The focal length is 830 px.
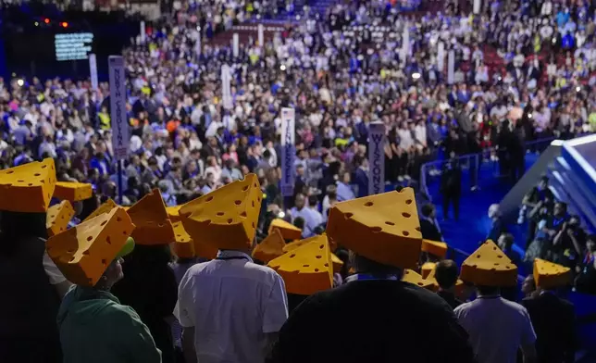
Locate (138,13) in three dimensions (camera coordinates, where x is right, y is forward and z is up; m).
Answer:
(-5.28, 27.59, 5.55)

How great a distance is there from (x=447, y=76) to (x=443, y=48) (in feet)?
5.47

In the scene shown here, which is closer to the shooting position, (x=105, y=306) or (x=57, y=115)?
(x=105, y=306)

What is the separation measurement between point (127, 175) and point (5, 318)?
8835 millimetres

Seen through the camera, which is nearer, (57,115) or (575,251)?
(575,251)

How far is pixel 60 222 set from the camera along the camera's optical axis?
16.7 feet

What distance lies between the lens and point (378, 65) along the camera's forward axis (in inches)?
987

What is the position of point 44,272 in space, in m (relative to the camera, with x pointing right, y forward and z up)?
(-1.09, 3.60, -0.39)

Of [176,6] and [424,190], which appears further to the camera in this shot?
[176,6]

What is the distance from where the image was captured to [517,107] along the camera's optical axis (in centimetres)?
1877

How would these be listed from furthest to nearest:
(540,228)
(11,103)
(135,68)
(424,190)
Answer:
(135,68), (11,103), (424,190), (540,228)

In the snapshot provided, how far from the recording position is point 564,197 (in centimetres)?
1181

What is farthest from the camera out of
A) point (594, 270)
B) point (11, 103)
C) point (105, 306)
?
point (11, 103)

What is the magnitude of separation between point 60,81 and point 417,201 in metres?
11.2

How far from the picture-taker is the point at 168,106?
18.3 metres

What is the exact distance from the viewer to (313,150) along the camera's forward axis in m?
14.0

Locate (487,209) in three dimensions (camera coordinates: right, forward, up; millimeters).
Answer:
(3223, 14219, -481)

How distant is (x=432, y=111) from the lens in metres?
17.9

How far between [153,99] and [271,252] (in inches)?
555

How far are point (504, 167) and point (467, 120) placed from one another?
71.5 inches

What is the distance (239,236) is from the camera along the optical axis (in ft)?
11.1

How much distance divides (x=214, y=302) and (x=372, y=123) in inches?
170

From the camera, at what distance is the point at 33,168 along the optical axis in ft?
13.5
